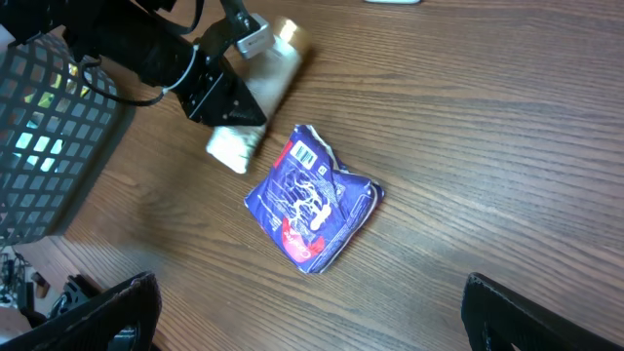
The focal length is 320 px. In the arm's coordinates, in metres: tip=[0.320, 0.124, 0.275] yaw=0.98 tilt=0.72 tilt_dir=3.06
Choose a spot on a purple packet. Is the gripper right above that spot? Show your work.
Purple packet: at (313, 203)
Where the gripper would land: (411, 249)
Error right in the image ≈ -0.093 m
Error up in the image ≈ 0.049 m
Image right, in the arm's axes = (cos(yaw), sin(yaw)) = (cos(0.98), sin(0.98)) = (0.557, 0.830)
Image up, in the arm's axes = (-sin(yaw), cos(yaw)) = (-0.830, 0.557)
Move = error right × image right + error up × image up = -0.093 × (0.557, 0.830) + 0.049 × (-0.830, 0.557) = (-0.092, -0.050) m
Goal = tip + move = (0.320, 0.124) + (-0.092, -0.050) = (0.228, 0.074) m
Length of the move = √((-0.092)² + (-0.050)²) = 0.105 m
Lined up (within 0.02 m)? 0.105 ≥ 0.02, so no
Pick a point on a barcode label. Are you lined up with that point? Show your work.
Barcode label: at (302, 152)
Where the gripper would land: (411, 249)
Error right in the image ≈ -0.107 m
Error up in the image ≈ 0.108 m
Image right, in the arm's axes = (cos(yaw), sin(yaw)) = (cos(0.98), sin(0.98)) = (0.557, 0.830)
Image up, in the arm's axes = (-sin(yaw), cos(yaw)) = (-0.830, 0.557)
Move = error right × image right + error up × image up = -0.107 × (0.557, 0.830) + 0.108 × (-0.830, 0.557) = (-0.149, -0.029) m
Goal = tip + move = (0.320, 0.124) + (-0.149, -0.029) = (0.171, 0.095) m
Length of the move = √((-0.149)² + (-0.029)²) = 0.152 m
Lined up (within 0.02 m)? 0.152 ≥ 0.02, so no
